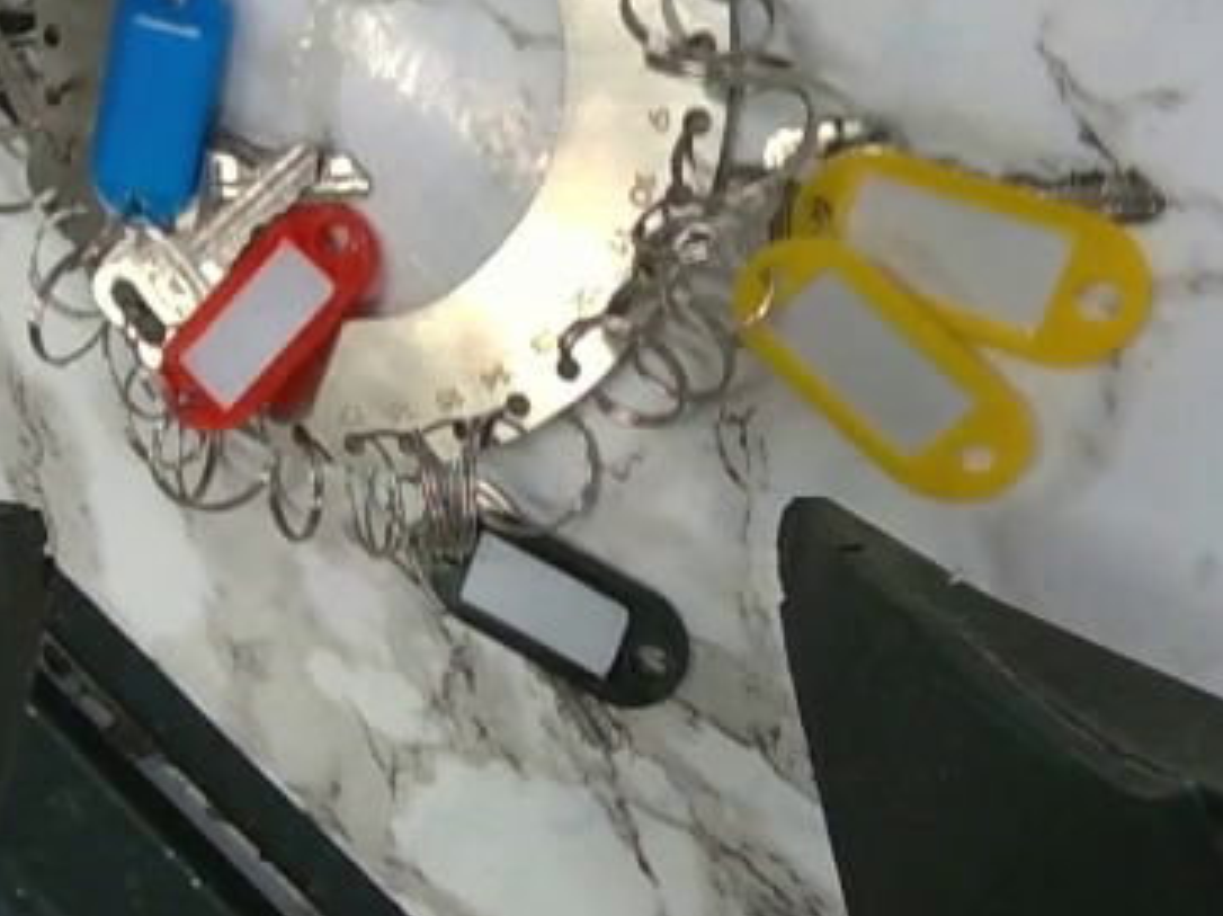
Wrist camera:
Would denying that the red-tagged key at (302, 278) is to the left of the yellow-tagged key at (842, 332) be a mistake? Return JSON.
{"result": "yes"}
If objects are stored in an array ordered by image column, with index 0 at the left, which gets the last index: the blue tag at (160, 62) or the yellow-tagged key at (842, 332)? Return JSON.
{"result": "the yellow-tagged key"}
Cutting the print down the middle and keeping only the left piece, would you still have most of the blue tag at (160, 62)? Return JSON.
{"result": "yes"}
